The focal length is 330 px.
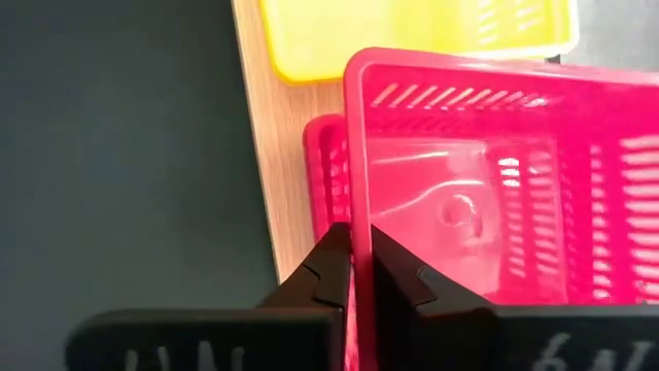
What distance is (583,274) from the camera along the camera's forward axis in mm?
191

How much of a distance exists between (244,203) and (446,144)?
0.136m

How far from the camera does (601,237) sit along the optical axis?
0.182 m

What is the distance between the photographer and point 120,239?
0.689ft

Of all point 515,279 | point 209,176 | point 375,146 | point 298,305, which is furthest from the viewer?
point 209,176

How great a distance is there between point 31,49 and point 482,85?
0.238 meters

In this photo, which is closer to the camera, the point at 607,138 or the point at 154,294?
the point at 607,138

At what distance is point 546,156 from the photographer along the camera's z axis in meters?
0.196

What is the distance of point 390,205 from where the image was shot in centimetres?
17.4

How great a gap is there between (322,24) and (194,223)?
151mm

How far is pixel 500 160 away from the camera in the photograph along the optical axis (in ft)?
0.633

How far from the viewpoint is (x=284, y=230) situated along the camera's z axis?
20.2 cm

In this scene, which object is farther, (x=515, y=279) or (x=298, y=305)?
(x=515, y=279)

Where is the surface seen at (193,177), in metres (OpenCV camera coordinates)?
(-0.090, -0.005, 0.220)

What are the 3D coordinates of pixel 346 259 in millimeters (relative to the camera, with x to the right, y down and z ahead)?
(4, 17, 78)

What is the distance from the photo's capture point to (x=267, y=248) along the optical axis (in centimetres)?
23.5

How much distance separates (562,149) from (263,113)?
17.4cm
